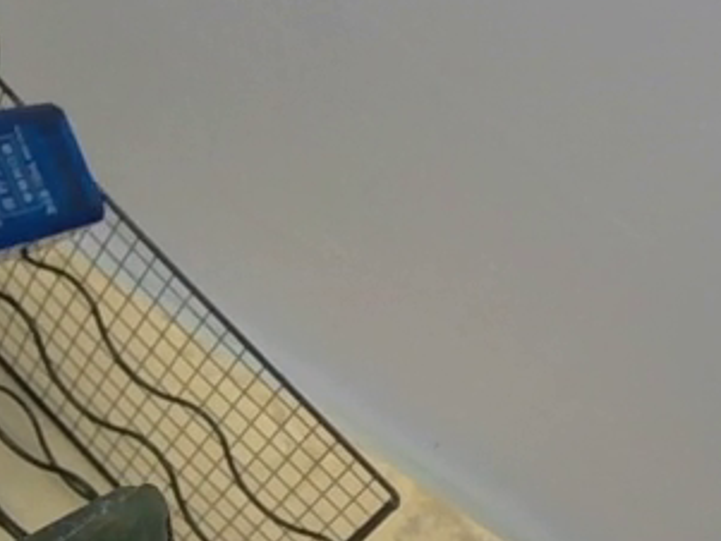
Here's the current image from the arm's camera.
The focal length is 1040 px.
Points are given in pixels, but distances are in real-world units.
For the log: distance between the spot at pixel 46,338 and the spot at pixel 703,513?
~47.1 cm
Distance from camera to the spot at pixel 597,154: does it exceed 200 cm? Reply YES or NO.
NO
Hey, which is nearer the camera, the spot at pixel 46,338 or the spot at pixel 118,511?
The spot at pixel 118,511
